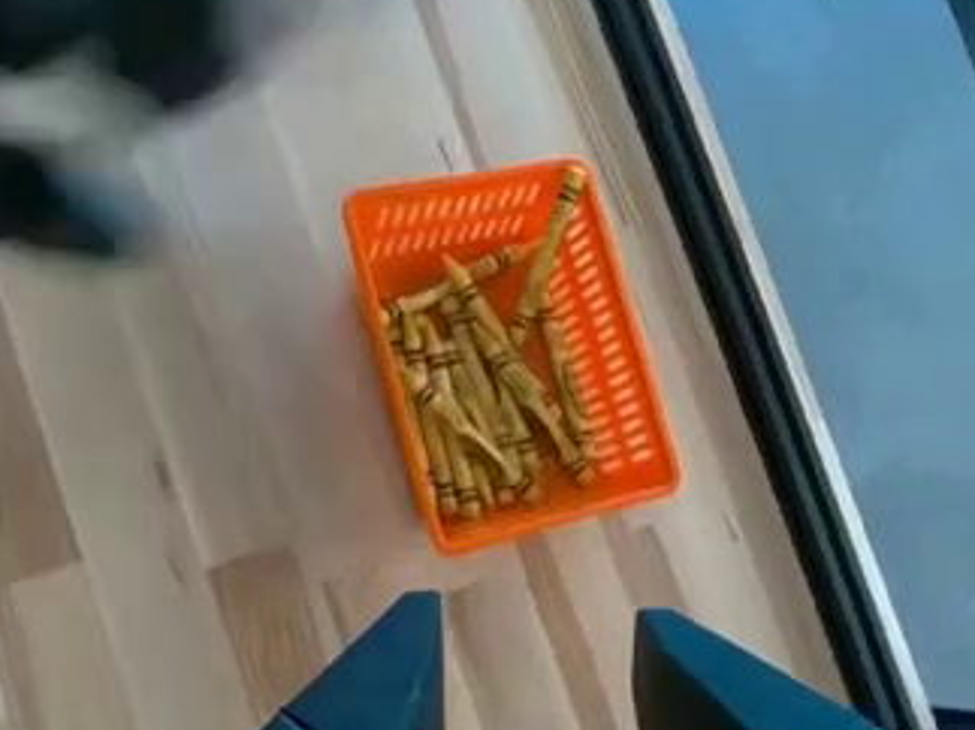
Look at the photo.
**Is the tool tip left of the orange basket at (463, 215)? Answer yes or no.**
no

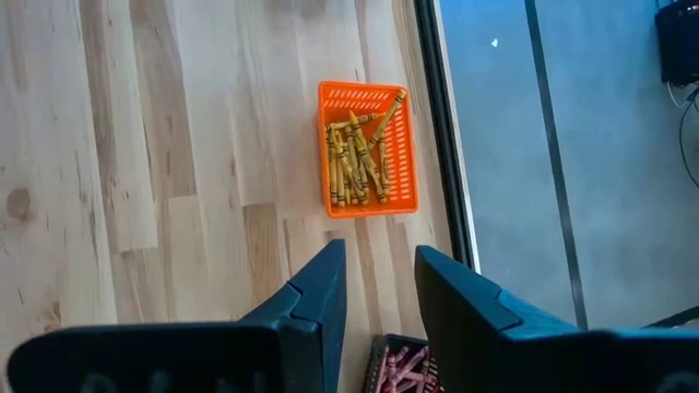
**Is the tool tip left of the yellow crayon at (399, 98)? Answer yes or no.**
yes

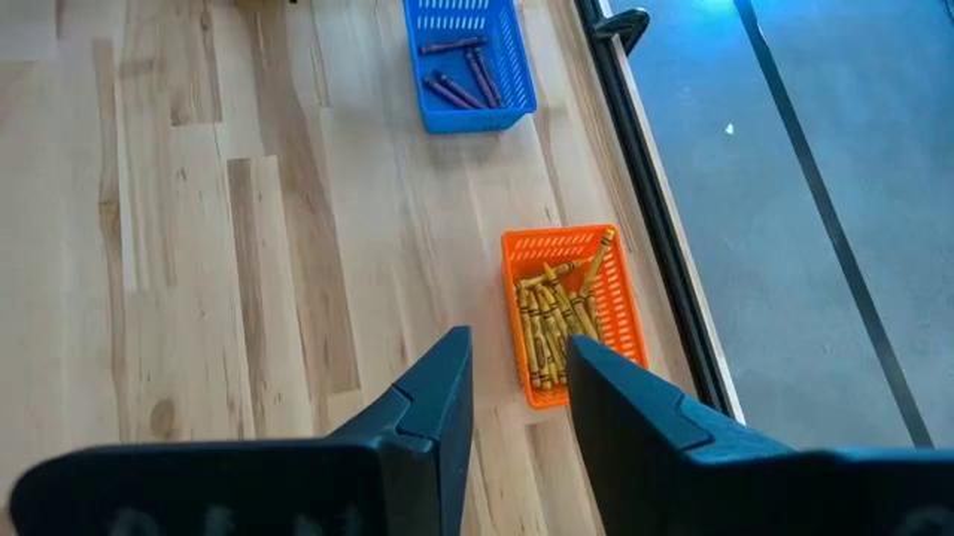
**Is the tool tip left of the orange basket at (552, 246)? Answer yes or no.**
yes

